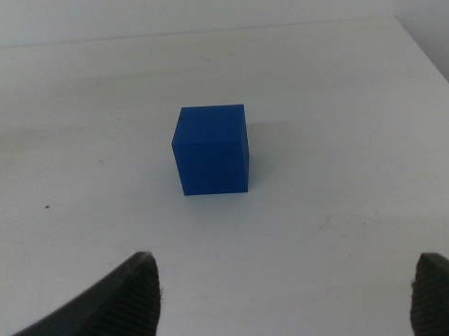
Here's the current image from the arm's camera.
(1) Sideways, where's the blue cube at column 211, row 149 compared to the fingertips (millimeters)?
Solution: Left by 45 millimeters
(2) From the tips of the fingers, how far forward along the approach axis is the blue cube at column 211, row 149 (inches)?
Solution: 7.5 inches
